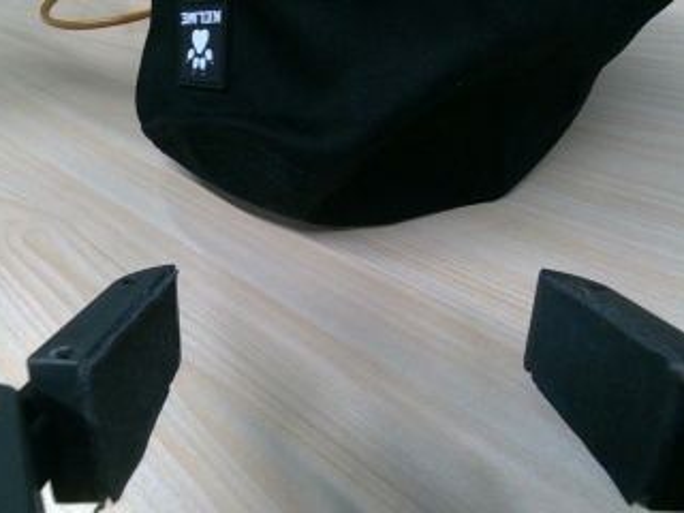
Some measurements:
Camera distance of the hat at (390, 97) in centimetres? Reply in plain English.
The distance from the camera to the hat at (390, 97) is 14.1 cm.
What's the z-distance of point (223, 244) from the camera in centimetres? Reply in plain English.
From where the picture was taken, point (223, 244) is about 18.3 cm away.
is point (627, 88) further away than 50 cm from cam
no
Depth estimate for point (263, 488), please. Give it in centimetres. Reply in plain English.
By my estimate, point (263, 488) is 12.1 cm from the camera.
From the camera's point of view, is point (187, 255) more than 7.8 cm away?
yes
the depth at point (281, 133) in centimetres? Reply in plain English.
Point (281, 133) lies at roughly 15.7 cm from the camera.
Tell me how far into the scene point (201, 278) sits, measured from the camera. Give it in centimetres. Reply in plain English.
In camera coordinates, point (201, 278) has a depth of 17.2 cm.
